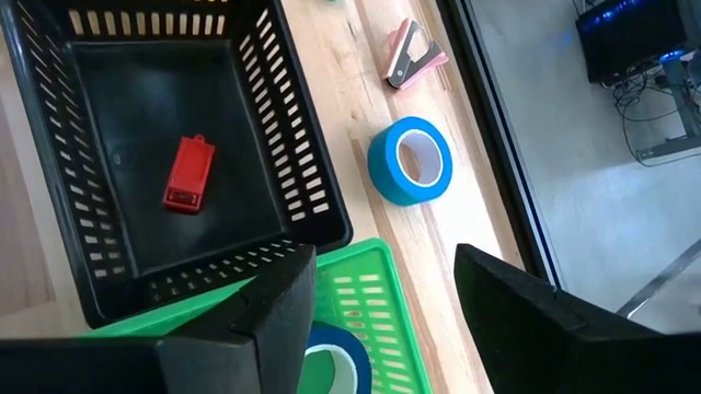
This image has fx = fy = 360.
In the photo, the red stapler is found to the left of the gripper.
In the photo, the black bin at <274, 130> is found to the left of the gripper.
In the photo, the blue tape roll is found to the left of the gripper.
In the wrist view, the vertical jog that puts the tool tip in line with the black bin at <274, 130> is 2.0 cm up.
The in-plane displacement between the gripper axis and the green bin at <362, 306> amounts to 0.7 cm left and 7.5 cm down.
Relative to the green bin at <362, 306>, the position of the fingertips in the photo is higher.
